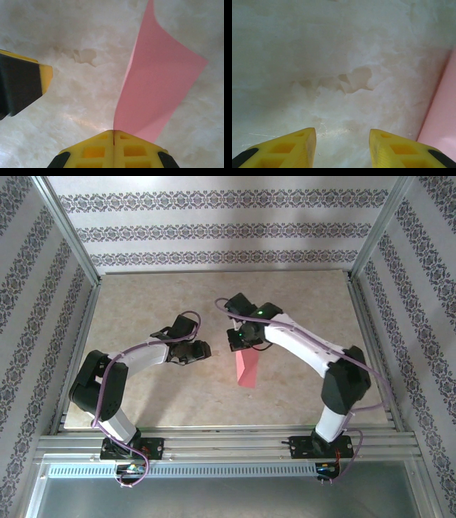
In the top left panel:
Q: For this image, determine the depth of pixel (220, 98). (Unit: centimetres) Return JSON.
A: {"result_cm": 20.5}
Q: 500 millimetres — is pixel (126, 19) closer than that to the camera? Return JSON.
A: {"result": true}
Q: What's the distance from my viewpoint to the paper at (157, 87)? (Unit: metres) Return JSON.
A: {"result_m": 0.216}
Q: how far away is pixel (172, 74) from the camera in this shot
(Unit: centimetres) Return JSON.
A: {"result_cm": 21.1}
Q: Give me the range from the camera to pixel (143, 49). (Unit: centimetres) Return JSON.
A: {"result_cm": 21.2}
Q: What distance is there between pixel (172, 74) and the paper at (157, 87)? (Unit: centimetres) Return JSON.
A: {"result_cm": 3.1}
